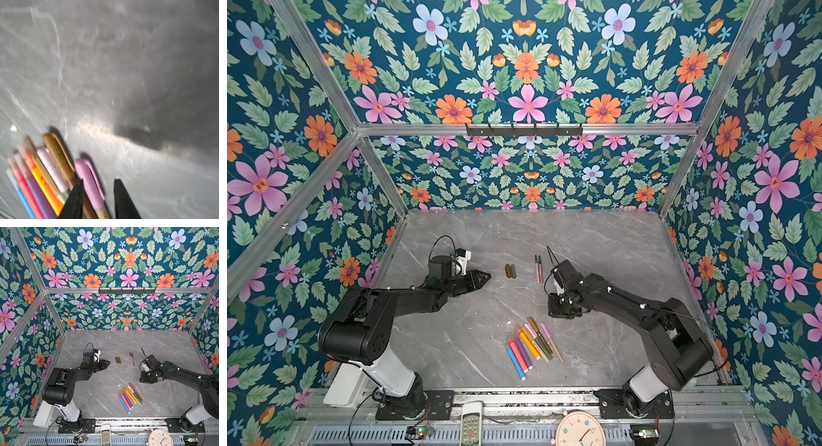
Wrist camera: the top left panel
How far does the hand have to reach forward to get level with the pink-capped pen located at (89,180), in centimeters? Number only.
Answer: 3.5
